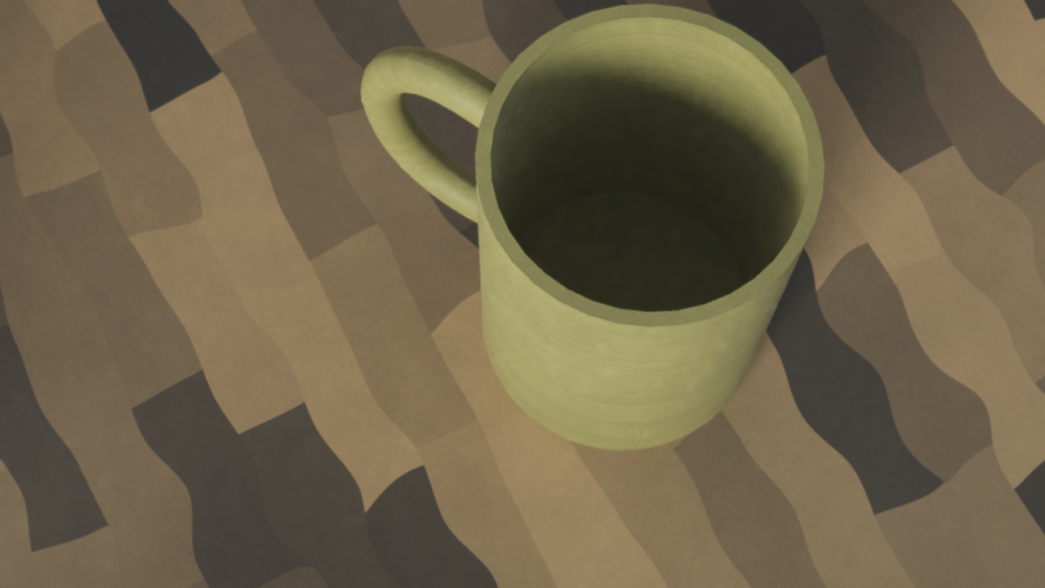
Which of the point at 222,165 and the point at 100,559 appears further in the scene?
the point at 222,165

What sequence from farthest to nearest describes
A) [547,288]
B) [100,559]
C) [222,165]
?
[222,165] → [100,559] → [547,288]

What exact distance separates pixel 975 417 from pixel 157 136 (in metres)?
0.219

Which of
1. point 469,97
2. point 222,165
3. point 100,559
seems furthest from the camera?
point 222,165

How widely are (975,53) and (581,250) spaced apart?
0.119 metres

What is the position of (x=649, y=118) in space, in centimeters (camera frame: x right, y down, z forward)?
(2.9, -4.0, 41.1)

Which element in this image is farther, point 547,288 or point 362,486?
point 362,486

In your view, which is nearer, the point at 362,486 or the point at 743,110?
the point at 743,110

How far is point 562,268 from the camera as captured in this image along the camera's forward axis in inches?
17.67

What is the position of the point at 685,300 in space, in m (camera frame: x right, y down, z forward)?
(0.040, 0.002, 0.446)

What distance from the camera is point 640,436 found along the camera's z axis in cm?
42.6

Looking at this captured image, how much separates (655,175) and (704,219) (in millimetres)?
19

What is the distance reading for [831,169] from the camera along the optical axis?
46.2 centimetres

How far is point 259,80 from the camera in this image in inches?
18.47

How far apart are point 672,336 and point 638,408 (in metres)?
0.054

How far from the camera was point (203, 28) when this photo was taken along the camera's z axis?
474 mm

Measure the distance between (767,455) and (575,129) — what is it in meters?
0.094

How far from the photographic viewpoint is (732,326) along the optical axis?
358mm

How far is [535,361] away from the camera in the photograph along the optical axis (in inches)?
15.49

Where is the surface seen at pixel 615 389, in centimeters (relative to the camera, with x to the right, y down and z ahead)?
(2.0, 2.0, 38.7)

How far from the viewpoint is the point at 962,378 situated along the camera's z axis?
445 mm

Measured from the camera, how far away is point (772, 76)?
0.362 m

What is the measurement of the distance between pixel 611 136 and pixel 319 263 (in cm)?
8.4
